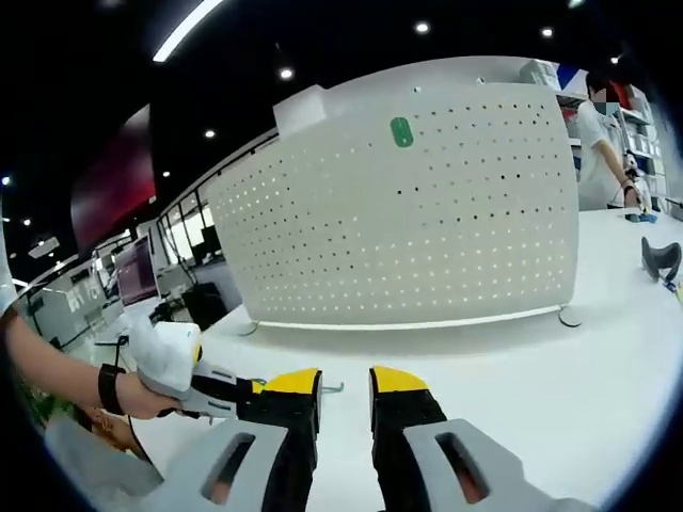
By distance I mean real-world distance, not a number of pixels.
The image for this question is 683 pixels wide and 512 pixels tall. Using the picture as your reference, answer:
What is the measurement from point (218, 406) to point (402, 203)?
1.161 ft

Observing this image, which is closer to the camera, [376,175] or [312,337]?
[376,175]

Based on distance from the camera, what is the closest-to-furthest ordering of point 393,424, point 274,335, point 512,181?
point 393,424 < point 512,181 < point 274,335

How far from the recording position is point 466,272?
31.0 centimetres

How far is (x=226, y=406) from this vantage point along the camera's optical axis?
0.188m

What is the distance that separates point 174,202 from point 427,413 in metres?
6.798

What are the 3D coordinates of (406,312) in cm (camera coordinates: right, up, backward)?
(10.6, -8.3, -37.4)

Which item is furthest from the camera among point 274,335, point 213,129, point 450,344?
point 213,129

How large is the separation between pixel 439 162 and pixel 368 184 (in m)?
0.108

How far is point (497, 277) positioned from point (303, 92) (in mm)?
3087

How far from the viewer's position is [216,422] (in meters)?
0.237

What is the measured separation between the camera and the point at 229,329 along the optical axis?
552mm

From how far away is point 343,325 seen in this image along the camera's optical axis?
1.476 ft

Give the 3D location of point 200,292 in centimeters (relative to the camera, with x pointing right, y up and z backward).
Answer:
(-168.8, -33.9, -223.8)

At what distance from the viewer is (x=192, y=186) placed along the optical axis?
438.9 centimetres

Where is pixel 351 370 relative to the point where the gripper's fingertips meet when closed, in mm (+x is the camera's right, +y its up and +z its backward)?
(-1, -109, -191)

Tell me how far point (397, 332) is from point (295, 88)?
11.390 feet

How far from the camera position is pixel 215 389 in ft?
0.662

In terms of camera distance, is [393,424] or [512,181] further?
[512,181]

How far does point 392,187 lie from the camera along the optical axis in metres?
0.307

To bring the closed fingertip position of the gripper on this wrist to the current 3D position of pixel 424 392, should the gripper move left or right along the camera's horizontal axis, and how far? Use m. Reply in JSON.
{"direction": "right", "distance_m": 0.022}

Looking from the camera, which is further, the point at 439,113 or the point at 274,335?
the point at 274,335

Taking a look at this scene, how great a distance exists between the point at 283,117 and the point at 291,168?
2.868m

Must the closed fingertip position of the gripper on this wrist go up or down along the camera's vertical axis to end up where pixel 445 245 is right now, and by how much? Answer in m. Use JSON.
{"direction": "up", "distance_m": 0.082}

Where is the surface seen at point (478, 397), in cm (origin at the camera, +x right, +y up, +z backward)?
(15.9, -15.9, -19.9)

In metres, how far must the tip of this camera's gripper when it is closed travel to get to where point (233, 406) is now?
0.185

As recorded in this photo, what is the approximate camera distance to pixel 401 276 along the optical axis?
1.159 ft
